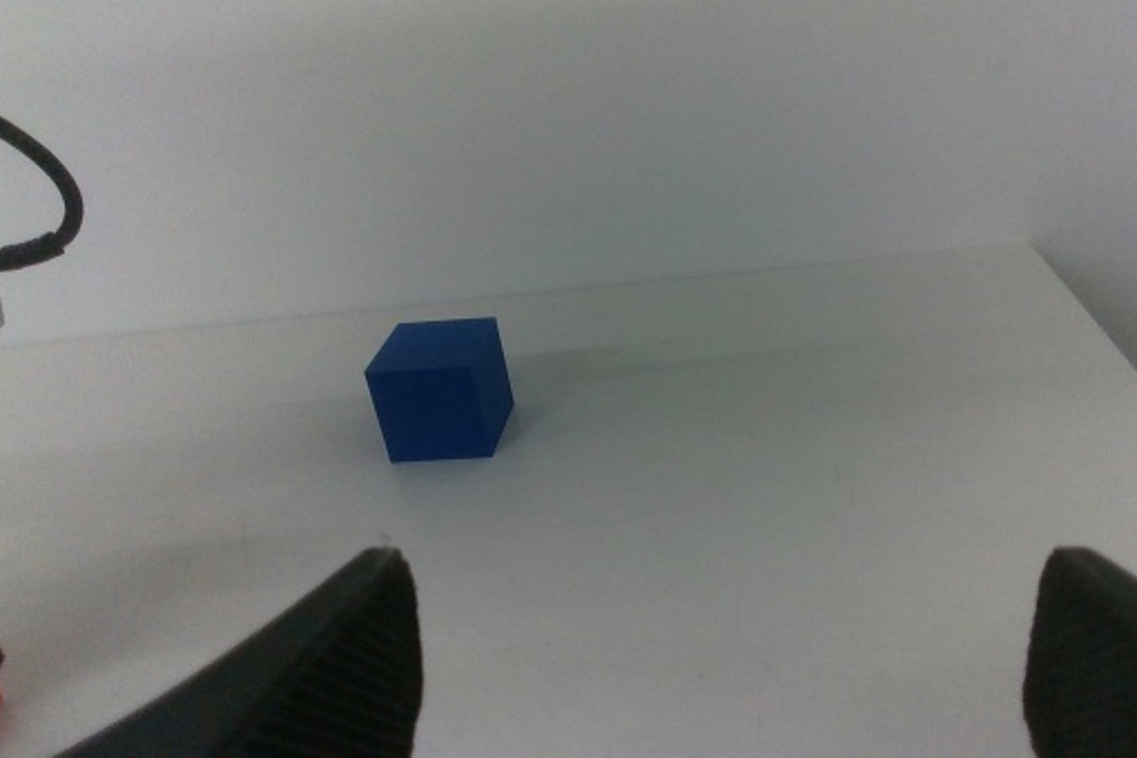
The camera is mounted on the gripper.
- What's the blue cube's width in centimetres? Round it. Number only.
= 7
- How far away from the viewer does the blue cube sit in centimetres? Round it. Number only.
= 46
